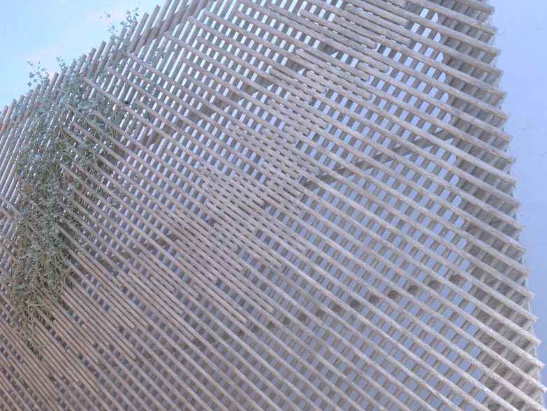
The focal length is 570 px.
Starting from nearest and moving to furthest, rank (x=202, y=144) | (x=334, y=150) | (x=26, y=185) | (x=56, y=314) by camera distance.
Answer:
(x=334, y=150) < (x=202, y=144) < (x=56, y=314) < (x=26, y=185)

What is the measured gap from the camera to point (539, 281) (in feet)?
12.1

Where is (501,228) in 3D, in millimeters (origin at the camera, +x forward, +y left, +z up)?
(2963, -1126, -109)

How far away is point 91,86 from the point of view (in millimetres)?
4961

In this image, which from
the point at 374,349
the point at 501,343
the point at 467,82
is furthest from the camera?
the point at 467,82

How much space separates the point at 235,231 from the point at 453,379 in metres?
1.76

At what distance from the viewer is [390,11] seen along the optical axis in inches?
145

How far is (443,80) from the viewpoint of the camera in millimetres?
4596

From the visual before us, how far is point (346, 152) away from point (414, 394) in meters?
1.47

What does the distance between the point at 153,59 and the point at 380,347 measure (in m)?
2.83

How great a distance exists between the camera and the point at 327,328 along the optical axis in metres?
3.20

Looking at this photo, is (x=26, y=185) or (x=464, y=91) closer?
(x=464, y=91)

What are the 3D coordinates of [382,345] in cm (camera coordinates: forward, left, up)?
(306, -59, -72)

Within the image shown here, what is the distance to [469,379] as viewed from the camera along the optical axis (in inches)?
106

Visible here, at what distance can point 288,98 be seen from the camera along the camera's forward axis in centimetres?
388

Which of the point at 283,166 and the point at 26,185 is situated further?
the point at 26,185

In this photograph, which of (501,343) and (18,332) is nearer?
(501,343)

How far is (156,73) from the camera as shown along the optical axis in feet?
15.1

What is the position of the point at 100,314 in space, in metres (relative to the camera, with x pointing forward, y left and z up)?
(4.22, 1.27, -0.76)

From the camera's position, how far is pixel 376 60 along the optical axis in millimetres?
3699

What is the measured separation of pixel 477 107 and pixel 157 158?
214cm

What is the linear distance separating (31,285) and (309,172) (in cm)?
249

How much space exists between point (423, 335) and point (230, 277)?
50.8 inches
